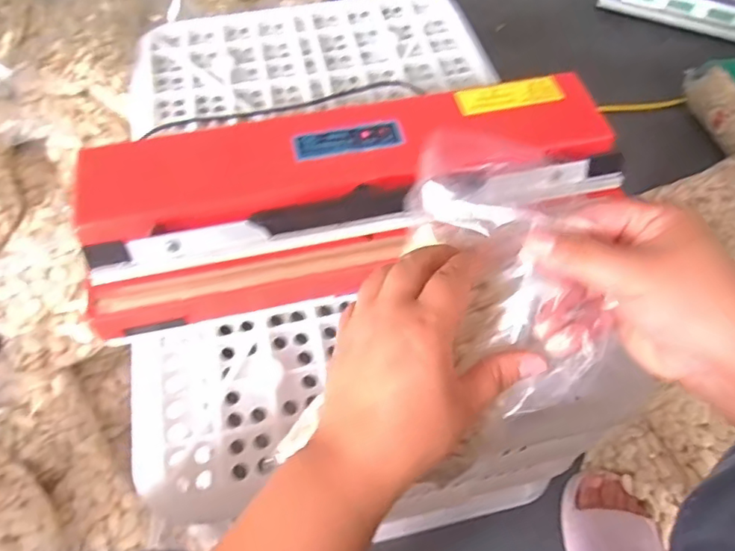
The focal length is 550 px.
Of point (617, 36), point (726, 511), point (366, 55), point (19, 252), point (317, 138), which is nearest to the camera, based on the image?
point (726, 511)

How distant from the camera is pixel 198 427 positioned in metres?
0.42

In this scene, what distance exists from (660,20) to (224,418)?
1.27 m

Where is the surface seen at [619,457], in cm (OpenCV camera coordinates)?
(31.3, 22.6, 67.9)

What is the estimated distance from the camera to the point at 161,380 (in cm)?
44.7

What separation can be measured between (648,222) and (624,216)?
0.01 metres

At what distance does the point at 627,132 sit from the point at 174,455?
3.005 feet

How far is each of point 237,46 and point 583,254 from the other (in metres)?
0.58

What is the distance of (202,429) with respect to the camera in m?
0.42

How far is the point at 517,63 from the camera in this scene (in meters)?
1.16

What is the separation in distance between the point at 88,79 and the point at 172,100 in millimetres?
94

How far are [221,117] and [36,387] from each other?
0.35 metres

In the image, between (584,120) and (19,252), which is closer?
(584,120)

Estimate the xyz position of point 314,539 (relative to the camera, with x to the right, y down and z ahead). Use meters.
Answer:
(-0.022, 0.109, 0.226)

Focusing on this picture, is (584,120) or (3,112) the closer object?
(584,120)

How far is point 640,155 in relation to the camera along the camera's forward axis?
97.6 centimetres

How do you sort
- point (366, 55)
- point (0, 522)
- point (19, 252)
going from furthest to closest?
1. point (366, 55)
2. point (19, 252)
3. point (0, 522)

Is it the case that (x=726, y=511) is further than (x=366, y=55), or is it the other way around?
(x=366, y=55)

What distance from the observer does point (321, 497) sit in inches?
9.25

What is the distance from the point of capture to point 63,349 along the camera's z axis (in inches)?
22.90

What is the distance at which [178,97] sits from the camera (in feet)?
2.11

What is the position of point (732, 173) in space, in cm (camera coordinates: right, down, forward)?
(59.3, -16.6, 89.0)

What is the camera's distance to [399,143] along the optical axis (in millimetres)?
450
